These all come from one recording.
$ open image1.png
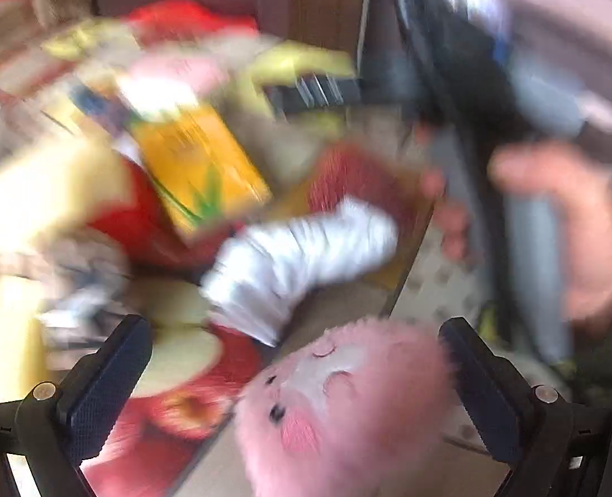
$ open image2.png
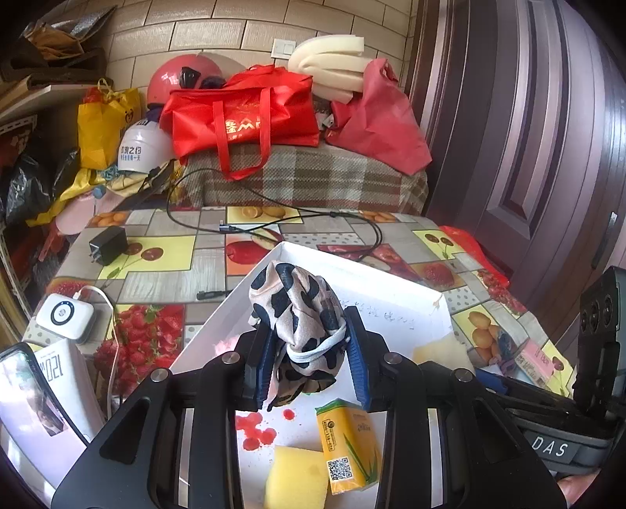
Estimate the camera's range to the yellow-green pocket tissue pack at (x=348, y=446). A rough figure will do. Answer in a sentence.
I'd estimate 12 centimetres.
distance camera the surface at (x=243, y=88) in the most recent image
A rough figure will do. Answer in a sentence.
Its depth is about 46 centimetres.
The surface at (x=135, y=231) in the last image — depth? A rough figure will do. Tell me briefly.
Approximately 36 centimetres.
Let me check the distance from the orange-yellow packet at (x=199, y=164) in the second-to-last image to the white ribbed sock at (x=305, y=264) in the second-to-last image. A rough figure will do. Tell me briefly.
Close to 8 centimetres.
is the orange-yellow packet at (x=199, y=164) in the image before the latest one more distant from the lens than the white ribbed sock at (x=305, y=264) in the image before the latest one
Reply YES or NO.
YES
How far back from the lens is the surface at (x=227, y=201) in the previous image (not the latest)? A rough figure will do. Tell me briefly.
About 17 centimetres from the camera.
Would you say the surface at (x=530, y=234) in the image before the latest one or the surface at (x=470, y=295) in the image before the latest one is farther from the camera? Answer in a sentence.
I think the surface at (x=470, y=295) in the image before the latest one.
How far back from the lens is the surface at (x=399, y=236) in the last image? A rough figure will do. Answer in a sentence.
Its depth is about 51 centimetres.
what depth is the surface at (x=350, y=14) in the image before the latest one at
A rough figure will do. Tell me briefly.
Close to 38 centimetres.
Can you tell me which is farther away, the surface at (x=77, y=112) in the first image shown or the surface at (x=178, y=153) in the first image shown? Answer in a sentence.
The surface at (x=77, y=112) in the first image shown is the farther one.
